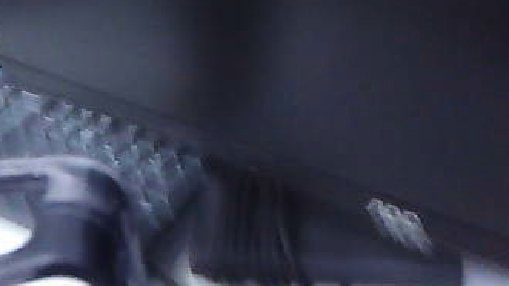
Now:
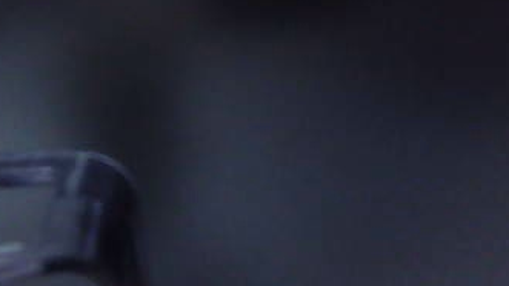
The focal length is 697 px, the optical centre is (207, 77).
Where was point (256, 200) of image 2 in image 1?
[291, 15]
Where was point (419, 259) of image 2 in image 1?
[407, 62]
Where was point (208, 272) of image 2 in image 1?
[256, 85]
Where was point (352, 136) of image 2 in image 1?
out of view
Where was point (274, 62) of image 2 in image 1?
out of view
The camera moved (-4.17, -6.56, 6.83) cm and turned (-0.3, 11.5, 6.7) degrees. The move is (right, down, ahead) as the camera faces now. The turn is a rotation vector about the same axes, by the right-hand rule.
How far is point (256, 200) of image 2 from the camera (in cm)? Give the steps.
Same point in image 1: (291, 15)
Lens distortion: small
Corrected for the turn = (291, 15) rotated by (0.3, -11.5, -6.7) degrees = (143, 10)
Disparity in y = 10 − 200 = -190 px
Pixels from centre = 10 − 77 = -67 px
Depth = (focal length × move down − pixels from centre × move ahead) / disparity = (697 × (-6.56) − (-67) × 6.83) / (-190) = (-4572.32 − (-457.61)) / (-190) = -4114.71 / (-190) = 21.7 cm
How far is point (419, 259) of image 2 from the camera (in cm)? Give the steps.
Same point in image 1: (407, 62)
Lens distortion: small
Corrected for the turn = (407, 62) rotated by (0.3, -11.5, -6.7) degrees = (259, 45)
Disparity in y = 45 − 259 = -214 px
Pixels from centre = 45 − 77 = -32 px
Depth = (focal length × move down − pixels from centre × move ahead) / disparity = (697 × (-6.56) − (-32) × 6.83) / (-214) = (-4572.32 − (-218.56)) / (-214) = -4353.76 / (-214) = 20.3 cm
